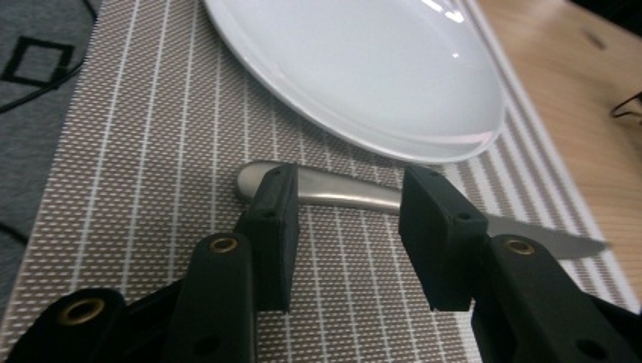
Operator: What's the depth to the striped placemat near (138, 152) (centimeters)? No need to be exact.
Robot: About 12 cm.
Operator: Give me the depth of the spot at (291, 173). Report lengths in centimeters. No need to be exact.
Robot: About 10 cm.
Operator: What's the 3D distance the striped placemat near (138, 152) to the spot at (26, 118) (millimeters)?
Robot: About 822 mm.
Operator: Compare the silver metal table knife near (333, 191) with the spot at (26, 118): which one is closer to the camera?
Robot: The silver metal table knife near (333, 191).
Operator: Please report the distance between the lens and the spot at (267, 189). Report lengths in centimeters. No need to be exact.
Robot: About 9 cm.
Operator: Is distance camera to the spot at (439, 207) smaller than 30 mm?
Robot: No.
